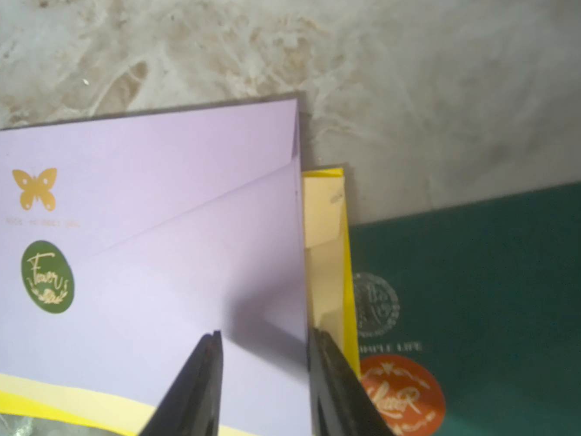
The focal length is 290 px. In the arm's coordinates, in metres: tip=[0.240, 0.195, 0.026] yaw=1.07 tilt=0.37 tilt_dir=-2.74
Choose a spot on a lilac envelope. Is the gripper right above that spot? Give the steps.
Lilac envelope: pixel (166, 203)
Where the gripper would land: (269, 343)
Error right in the image ≈ -0.037 m
Error up in the image ≈ 0.040 m
Image right, in the arm's axes = (cos(yaw), sin(yaw)) = (cos(1.07), sin(1.07)) = (0.480, 0.877)
Image up, in the arm's axes = (-sin(yaw), cos(yaw)) = (-0.877, 0.480)
Move = error right × image right + error up × image up = -0.037 × (0.480, 0.877) + 0.040 × (-0.877, 0.480) = (-0.053, -0.013) m
Target = tip + move = (0.240, 0.195) + (-0.053, -0.013) = (0.187, 0.182) m
Distance to move = √((-0.053)² + (-0.013)²) = 0.055 m
Lined up (within 0.02 m)? 0.055 ≥ 0.02, so no
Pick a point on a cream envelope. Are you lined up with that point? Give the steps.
Cream envelope: pixel (24, 397)
Where the gripper would land: (269, 343)
Error right in the image ≈ -0.124 m
Error up in the image ≈ -0.060 m
Image right, in the arm's axes = (cos(yaw), sin(yaw)) = (cos(1.07), sin(1.07)) = (0.480, 0.877)
Image up, in the arm's axes = (-sin(yaw), cos(yaw)) = (-0.877, 0.480)
Move = error right × image right + error up × image up = -0.124 × (0.480, 0.877) + (-0.060) × (-0.877, 0.480) = (-0.007, -0.138) m
Target = tip + move = (0.240, 0.195) + (-0.007, -0.138) = (0.233, 0.057) m
Distance to move = √((-0.007)² + (-0.138)²) = 0.138 m
Lined up (within 0.02 m)? 0.138 ≥ 0.02, so no
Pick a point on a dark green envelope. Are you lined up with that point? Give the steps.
Dark green envelope: pixel (537, 288)
Where the gripper would land: (269, 343)
Error right in the image ≈ 0.073 m
Error up in the image ≈ 0.026 m
Image right, in the arm's axes = (cos(yaw), sin(yaw)) = (cos(1.07), sin(1.07)) = (0.480, 0.877)
Image up, in the arm's axes = (-sin(yaw), cos(yaw)) = (-0.877, 0.480)
Move = error right × image right + error up × image up = 0.073 × (0.480, 0.877) + 0.026 × (-0.877, 0.480) = (0.012, 0.077) m
Target = tip + move = (0.240, 0.195) + (0.012, 0.077) = (0.252, 0.272) m
Distance to move = √(0.012² + 0.077²) = 0.078 m
Lined up (within 0.02 m)? 0.078 ≥ 0.02, so no
